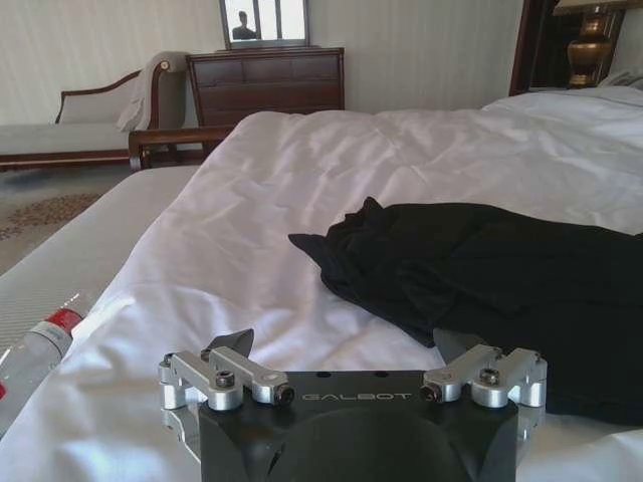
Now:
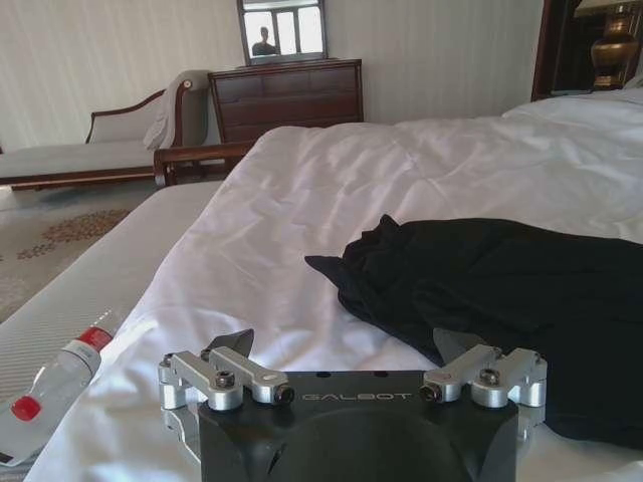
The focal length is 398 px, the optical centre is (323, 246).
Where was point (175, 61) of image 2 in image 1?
[151, 42]
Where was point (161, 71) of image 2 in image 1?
[136, 51]
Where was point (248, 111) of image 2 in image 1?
[227, 97]
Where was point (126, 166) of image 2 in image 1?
[98, 148]
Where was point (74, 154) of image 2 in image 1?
[43, 134]
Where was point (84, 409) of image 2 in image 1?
[55, 386]
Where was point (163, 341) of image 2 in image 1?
[140, 318]
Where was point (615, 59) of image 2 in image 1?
[590, 59]
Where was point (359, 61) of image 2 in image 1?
[341, 50]
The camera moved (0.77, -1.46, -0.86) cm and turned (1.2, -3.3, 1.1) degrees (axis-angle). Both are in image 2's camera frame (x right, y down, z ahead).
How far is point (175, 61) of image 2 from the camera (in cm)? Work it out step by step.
Match in image 1: (151, 42)
Lens distortion: small
Without the rotation = (151, 42) rotated by (-1.2, 3.3, -1.1) degrees = (176, 60)
Shift in x = 176 − 175 = 1 px, too small to triangulate
Depth ≈ 336.1 cm
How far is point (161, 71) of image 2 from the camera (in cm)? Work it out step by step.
Match in image 1: (136, 51)
Lens distortion: small
Without the rotation = (136, 51) rotated by (-1.2, 3.3, -1.1) degrees = (161, 69)
Shift in y = 69 − 71 = -2 px, too small to triangulate
Depth ≈ 338.8 cm
